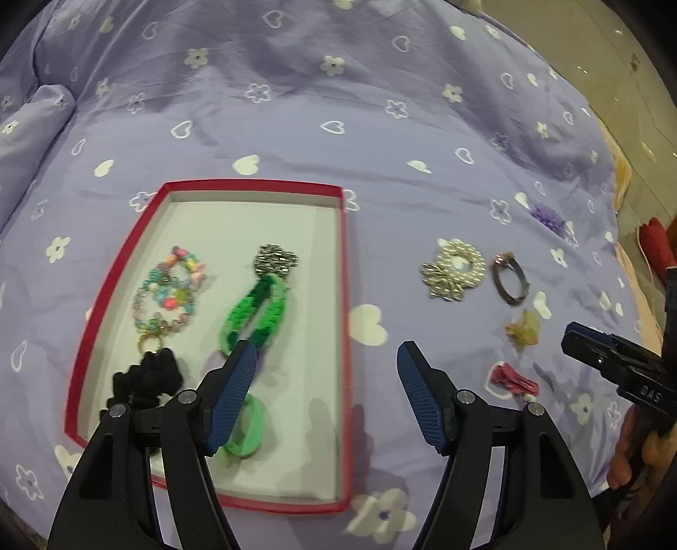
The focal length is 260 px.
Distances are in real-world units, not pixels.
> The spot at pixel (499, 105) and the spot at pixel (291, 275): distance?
The 3D distance between the spot at pixel (499, 105) and the spot at pixel (291, 275) comes to 543 millimetres.
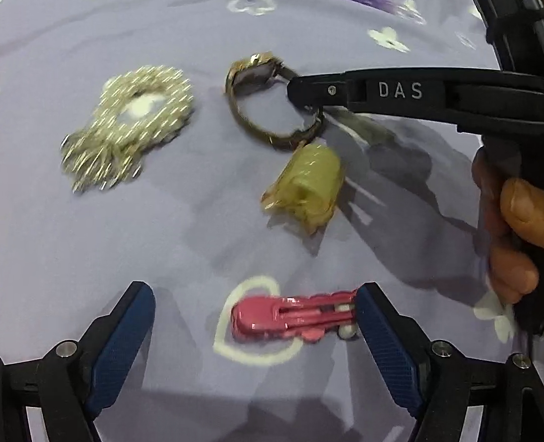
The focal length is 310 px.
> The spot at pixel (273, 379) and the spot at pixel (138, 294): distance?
The 3D distance between the spot at pixel (273, 379) and the spot at pixel (138, 294) comes to 61 millimetres.
